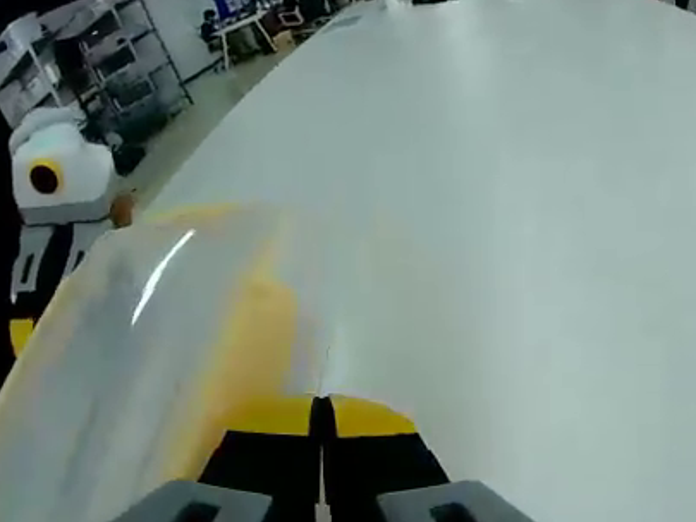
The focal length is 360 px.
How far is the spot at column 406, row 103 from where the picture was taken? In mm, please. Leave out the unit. 374
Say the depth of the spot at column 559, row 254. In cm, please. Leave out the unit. 18.4
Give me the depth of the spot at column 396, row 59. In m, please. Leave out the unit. 0.510
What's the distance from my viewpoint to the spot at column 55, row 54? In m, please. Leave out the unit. 2.508
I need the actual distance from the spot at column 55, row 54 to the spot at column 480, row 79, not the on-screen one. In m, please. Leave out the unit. 4.479
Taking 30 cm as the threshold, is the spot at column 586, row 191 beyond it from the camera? No.
